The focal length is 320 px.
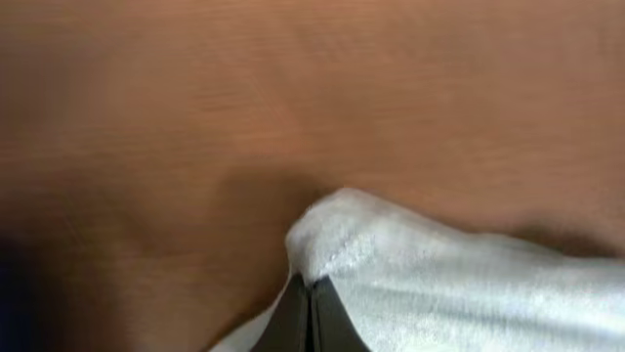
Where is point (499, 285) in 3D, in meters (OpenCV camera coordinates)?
(0.069, 0.040, 0.117)

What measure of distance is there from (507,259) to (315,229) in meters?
0.075

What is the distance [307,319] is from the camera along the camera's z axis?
0.230 feet

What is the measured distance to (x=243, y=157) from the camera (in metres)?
0.126

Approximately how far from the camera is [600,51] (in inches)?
5.76

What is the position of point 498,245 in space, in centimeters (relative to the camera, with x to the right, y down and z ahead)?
(7.2, 2.7, 12.3)

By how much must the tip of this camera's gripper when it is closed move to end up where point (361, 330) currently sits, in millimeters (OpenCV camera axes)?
(18, 22, 19)

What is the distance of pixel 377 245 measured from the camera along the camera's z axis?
118mm

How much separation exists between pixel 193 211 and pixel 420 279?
0.089m

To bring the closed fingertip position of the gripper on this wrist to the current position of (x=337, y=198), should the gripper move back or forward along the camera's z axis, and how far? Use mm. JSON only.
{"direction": "forward", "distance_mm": 28}

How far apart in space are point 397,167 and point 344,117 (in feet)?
0.099

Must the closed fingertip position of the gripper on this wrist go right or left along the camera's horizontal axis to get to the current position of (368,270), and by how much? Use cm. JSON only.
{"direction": "right", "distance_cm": 2.1}

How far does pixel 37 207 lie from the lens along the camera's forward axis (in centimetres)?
11.7

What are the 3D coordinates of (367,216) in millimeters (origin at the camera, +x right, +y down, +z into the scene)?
(20, 15, 120)

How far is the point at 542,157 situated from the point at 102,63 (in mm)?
190

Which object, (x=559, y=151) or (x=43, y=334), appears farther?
(x=559, y=151)

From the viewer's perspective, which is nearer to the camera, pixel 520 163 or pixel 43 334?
pixel 43 334

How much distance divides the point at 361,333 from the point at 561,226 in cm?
9.2

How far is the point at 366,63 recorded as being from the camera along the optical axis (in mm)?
138

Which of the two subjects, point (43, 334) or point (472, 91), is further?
point (472, 91)

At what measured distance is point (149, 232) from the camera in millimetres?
117

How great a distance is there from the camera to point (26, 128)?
12.4 cm

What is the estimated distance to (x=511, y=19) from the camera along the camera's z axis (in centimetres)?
14.8

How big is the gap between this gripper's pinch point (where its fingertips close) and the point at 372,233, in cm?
3.5

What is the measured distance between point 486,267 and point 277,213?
0.268 ft
